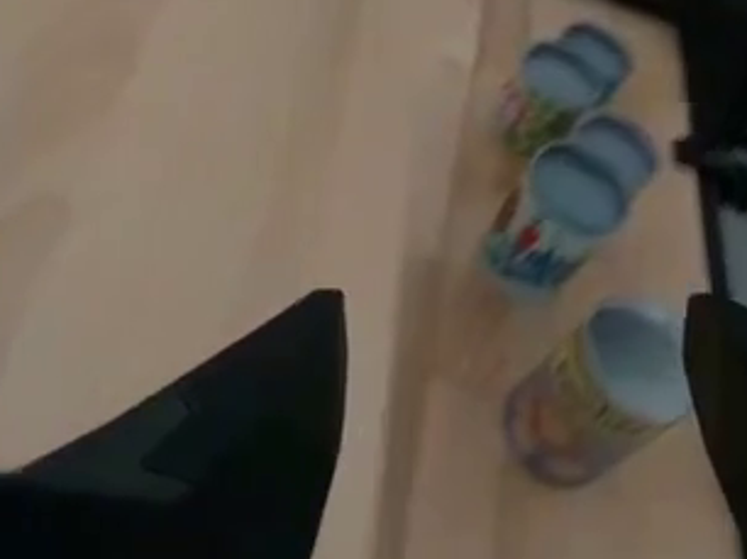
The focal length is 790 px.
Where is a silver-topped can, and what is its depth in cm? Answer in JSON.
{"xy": [552, 93], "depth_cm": 54.8}
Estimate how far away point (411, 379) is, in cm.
44.0
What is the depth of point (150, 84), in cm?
31.0
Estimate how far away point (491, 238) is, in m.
0.49
